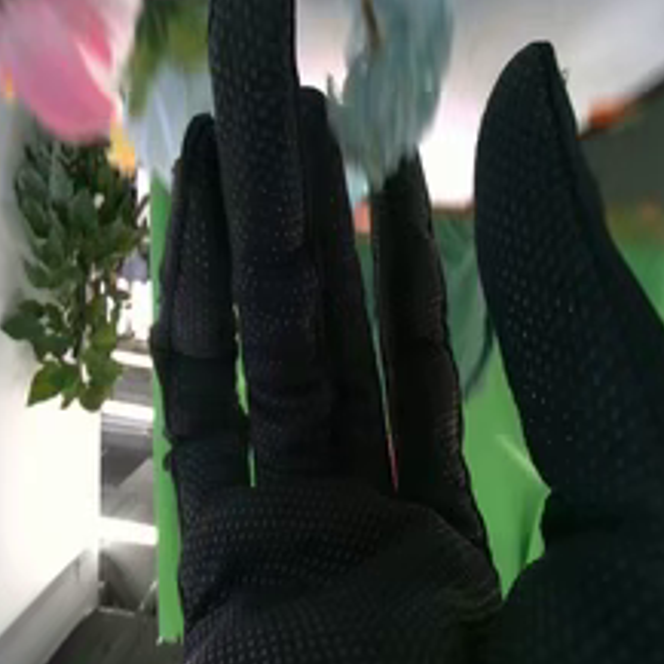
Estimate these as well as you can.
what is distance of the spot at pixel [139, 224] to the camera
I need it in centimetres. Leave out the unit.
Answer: 260.8
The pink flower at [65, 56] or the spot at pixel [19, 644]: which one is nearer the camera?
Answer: pink flower at [65, 56]
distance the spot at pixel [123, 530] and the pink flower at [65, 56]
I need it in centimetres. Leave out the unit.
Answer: 398.4
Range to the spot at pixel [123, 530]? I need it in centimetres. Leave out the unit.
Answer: 339.1
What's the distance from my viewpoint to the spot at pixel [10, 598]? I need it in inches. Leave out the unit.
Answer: 93.4
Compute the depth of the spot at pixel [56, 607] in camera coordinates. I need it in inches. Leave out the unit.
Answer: 110.1
